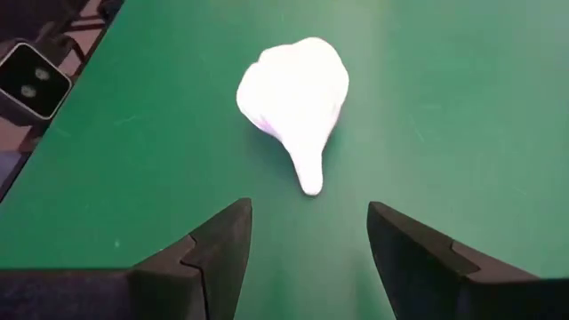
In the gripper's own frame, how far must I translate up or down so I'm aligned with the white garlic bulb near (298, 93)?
up 0.037m
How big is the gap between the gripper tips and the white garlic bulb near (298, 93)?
0.060m
